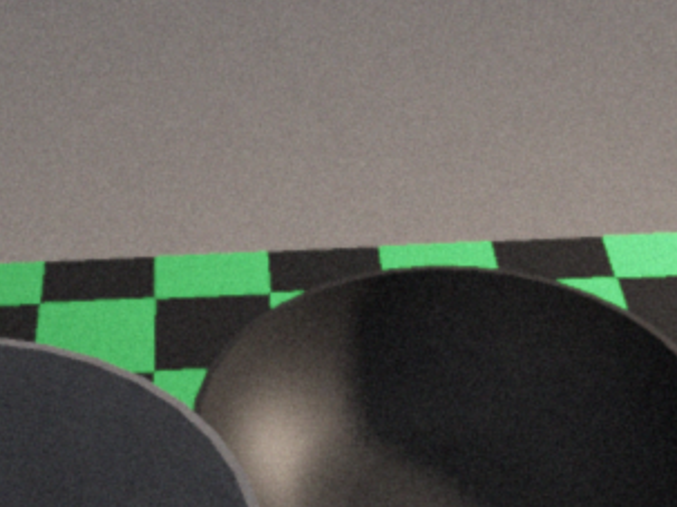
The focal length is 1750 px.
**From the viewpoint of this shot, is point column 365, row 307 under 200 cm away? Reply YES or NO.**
YES

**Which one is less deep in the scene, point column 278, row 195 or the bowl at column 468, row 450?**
bowl at column 468, row 450

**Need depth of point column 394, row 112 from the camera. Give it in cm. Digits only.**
244.8

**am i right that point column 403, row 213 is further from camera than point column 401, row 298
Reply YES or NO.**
YES

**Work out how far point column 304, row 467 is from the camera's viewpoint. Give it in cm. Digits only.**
64.2

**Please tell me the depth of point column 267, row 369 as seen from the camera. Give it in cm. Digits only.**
65.0

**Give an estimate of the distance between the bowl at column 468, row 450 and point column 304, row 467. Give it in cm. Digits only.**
6.3

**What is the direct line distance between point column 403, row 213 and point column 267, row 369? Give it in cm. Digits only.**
160.4

